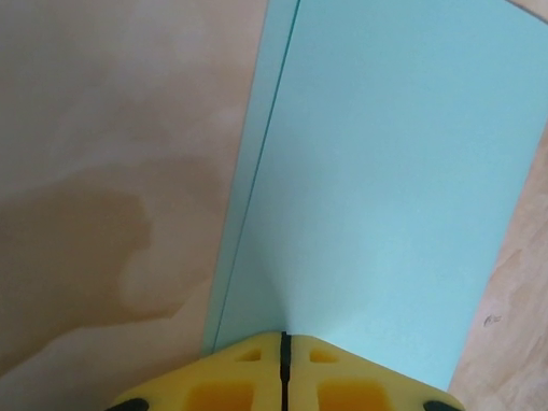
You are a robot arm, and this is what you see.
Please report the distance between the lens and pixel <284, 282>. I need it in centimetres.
8.8 cm from the camera.
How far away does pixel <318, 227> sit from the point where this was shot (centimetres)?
8.7 cm, roughly.
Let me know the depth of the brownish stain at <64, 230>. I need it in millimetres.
It's 59 mm away.
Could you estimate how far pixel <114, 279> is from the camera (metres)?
Estimated at 0.066 m.
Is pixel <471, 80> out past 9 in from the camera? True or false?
False
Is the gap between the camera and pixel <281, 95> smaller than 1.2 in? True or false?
False
